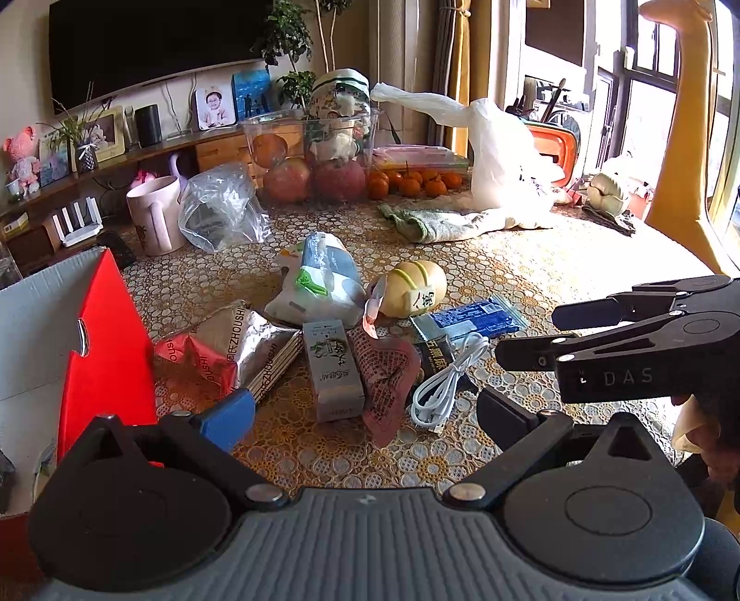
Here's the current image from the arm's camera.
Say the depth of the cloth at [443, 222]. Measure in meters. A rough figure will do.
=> 0.45
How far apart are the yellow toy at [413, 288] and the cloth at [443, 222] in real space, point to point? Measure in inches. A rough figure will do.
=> 8
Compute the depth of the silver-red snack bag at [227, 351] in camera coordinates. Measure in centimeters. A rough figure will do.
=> 23
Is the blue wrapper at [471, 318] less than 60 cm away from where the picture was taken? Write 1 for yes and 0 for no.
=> 1
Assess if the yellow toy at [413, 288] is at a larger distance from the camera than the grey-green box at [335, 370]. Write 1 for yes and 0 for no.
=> 1
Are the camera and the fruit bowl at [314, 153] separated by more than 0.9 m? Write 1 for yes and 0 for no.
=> 0
